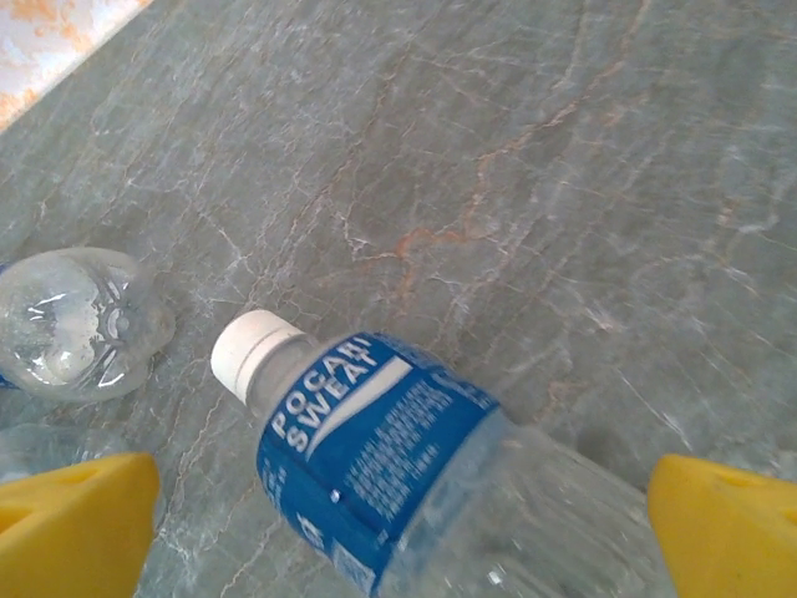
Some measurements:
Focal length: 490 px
Is it false or true that the blue label @ (366,429) lies on the side of the bottle @ (84,318) opposite the right? -> false
If the blue label @ (366,429) and the bottle @ (84,318) were slid sideways until both sat on one line of sight from the camera, which would block the view of the other, the bottle @ (84,318) or the blue label @ (366,429)? -> the blue label
If the image is revealed gradually from the bottom up, which of the bottle @ (84,318) or the blue label @ (366,429) appears last? -> the bottle
If the arm picks up objects in order from the right of the image to the left, which does it grab first, the blue label @ (366,429) or the bottle @ (84,318)? -> the blue label
If the blue label @ (366,429) and the bottle @ (84,318) were towed in a line straight toward the camera, would the bottle @ (84,318) be in front? -> no
